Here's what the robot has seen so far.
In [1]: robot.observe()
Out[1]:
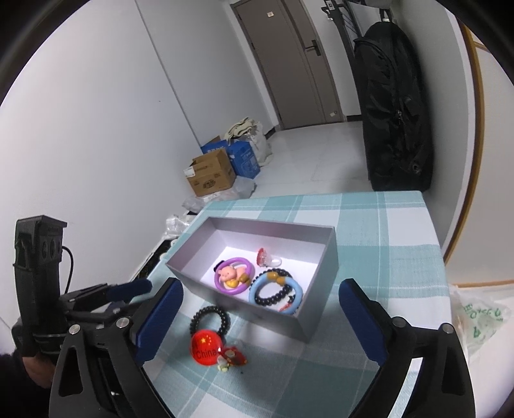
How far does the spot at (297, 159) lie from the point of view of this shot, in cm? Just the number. 154.2
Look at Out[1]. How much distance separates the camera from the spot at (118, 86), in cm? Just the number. 70.5
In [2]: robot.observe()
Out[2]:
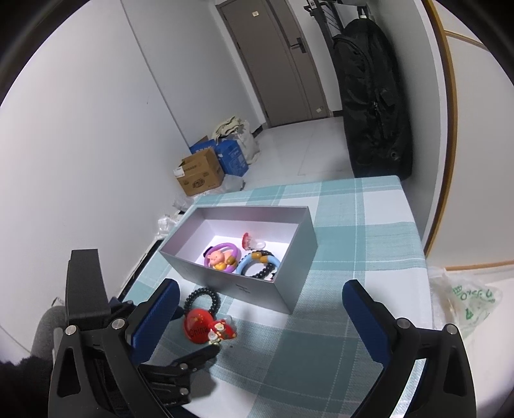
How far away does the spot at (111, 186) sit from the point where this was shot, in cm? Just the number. 83.9
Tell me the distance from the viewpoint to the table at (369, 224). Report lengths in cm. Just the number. 23.2
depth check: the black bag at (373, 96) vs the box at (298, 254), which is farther black bag
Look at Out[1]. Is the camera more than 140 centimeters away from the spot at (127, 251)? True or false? False.
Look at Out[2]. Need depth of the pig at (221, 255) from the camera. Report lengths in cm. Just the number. 25.9
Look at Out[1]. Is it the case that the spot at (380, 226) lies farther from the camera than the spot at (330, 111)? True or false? False.
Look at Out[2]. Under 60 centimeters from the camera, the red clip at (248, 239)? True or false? True.
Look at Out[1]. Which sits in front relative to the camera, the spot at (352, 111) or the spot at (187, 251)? spot at (187, 251)
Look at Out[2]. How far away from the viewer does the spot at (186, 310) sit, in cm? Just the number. 22.5
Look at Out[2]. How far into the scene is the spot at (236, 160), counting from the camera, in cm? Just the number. 143.0
